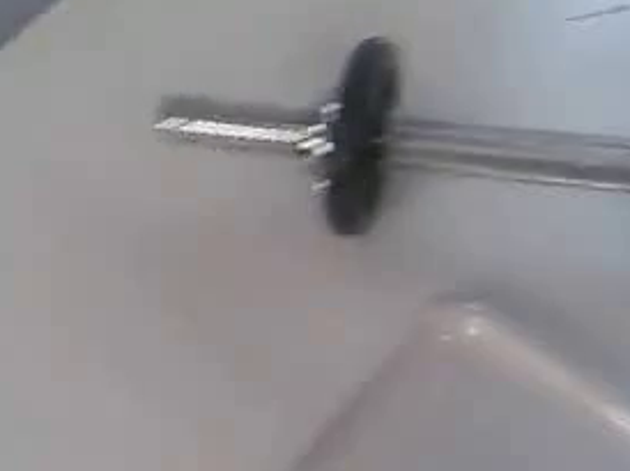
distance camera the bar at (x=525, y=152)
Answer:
22.4 inches
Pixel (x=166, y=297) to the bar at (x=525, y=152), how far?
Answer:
7.5 inches
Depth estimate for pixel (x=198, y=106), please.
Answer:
24.6 inches
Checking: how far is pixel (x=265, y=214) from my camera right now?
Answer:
22.7 inches
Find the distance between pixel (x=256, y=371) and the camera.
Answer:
20.9 inches
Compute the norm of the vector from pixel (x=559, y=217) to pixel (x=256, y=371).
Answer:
6.5 inches
